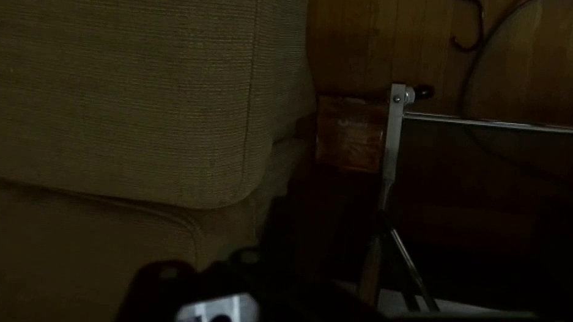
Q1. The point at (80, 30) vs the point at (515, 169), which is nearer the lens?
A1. the point at (80, 30)

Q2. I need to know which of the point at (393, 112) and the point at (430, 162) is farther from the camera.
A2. the point at (430, 162)

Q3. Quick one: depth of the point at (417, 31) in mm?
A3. 819mm

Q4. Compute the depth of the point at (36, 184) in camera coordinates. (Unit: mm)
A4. 582mm

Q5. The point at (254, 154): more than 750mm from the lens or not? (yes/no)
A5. no

